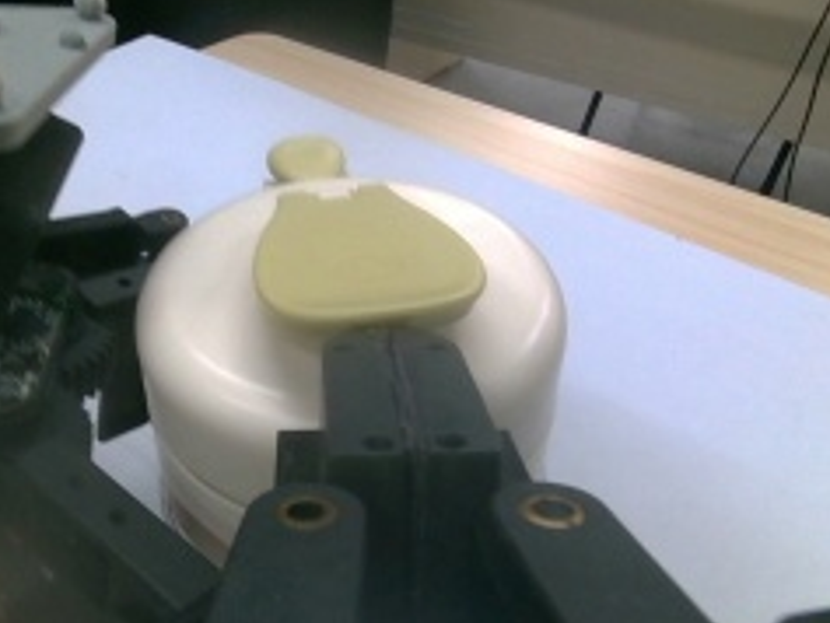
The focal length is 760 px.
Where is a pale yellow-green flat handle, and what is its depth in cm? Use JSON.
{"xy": [365, 257], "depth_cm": 11.5}
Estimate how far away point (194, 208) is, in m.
0.373
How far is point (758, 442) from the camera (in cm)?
25.2
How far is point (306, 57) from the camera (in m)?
0.565
